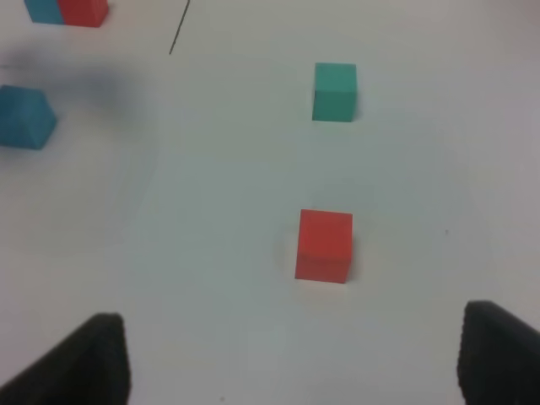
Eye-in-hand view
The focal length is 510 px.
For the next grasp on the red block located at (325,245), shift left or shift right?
right
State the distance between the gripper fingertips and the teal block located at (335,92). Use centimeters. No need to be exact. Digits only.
40
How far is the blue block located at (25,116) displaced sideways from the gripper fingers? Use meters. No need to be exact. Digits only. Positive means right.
-0.21
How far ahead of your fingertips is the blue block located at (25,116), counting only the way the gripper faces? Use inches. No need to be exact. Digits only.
14
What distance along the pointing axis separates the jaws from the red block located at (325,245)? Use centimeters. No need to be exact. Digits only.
24
